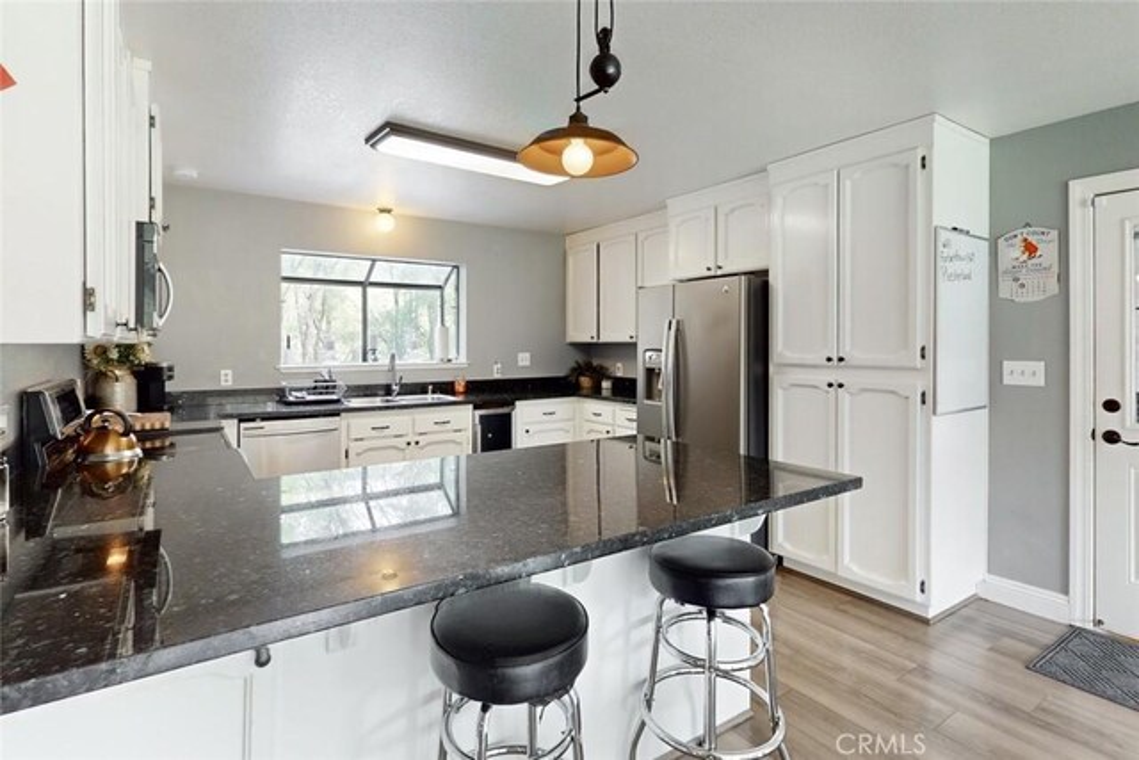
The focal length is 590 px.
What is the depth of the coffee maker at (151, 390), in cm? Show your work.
Edge pixels: (153, 361), (153, 412)
Real size ≈ 25.8 cm
Apparent size = 412 - 361 = 51 px
Depth = focal length × real size / apparent size = 590 × 25.8 / 51 = 298.5 cm
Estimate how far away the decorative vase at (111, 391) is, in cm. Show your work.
Edge pixels: (90, 389), (137, 390)
Real size ≈ 21.9 cm
Apparent size = √((137 - 90)² + (390 - 389)²) = 47 px
Depth = focal length × real size / apparent size = 590 × 21.9 / 47 = 274.9 cm
